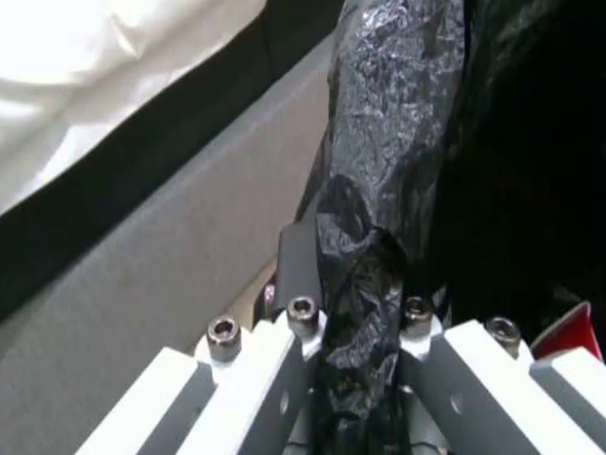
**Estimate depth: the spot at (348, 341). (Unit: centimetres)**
I'd say 9.8 centimetres.

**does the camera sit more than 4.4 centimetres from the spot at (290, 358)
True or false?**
true

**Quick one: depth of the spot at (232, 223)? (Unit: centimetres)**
Looks like 54.8 centimetres.

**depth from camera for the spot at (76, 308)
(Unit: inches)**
Around 15.9 inches.

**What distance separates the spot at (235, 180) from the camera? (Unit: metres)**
Estimated at 0.536 metres.

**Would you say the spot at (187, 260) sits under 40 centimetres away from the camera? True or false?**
false

